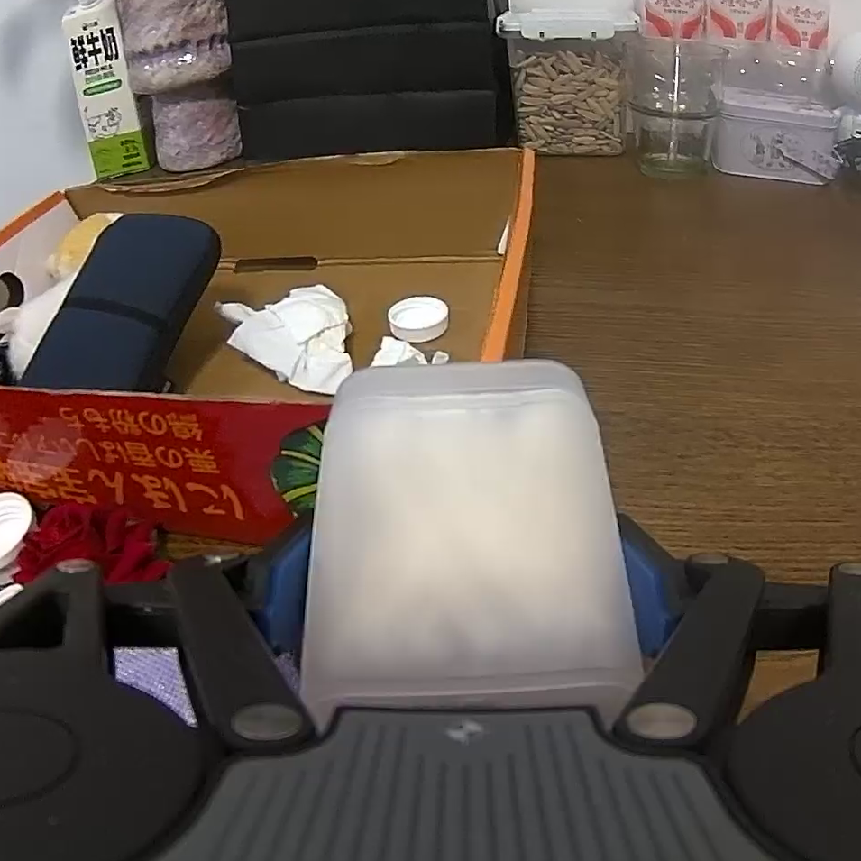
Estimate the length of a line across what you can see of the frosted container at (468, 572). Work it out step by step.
Physical size ≈ 4.8 cm
Edges: (312, 544), (619, 542)
Size in pixels = sqrt((619 - 312)^2 + (544 - 542)^2) = 307 px
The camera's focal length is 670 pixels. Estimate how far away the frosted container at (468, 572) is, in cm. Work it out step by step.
Depth = focal length * physical size / size in pixels = 670 * 4.8 / 307 = 10.5 cm
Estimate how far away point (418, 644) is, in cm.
8.8
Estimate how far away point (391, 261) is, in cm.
40.9
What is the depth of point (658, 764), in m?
0.049
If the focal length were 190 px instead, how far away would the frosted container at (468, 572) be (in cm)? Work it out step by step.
Depth = focal length * physical size / size in pixels = 190 * 4.8 / 307 = 3.0 cm
